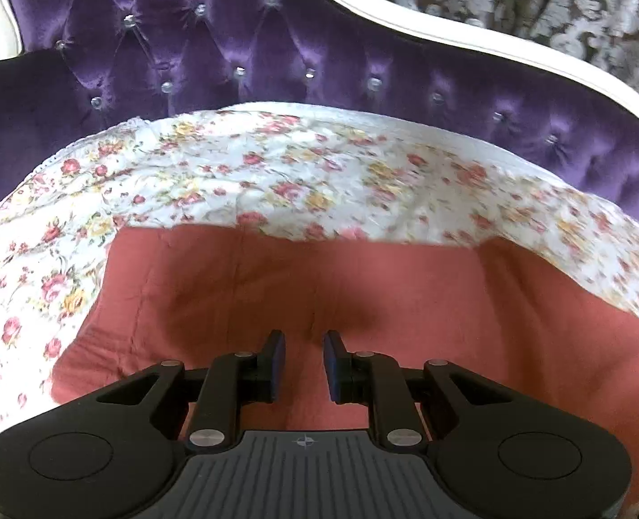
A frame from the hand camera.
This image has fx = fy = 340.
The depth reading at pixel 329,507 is 1.7 inches.
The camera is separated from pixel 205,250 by 8.1 inches.
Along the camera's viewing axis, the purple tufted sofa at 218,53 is 15.2 inches out.
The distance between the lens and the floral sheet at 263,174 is 12.5 inches.
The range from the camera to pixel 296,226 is 10.7 inches.
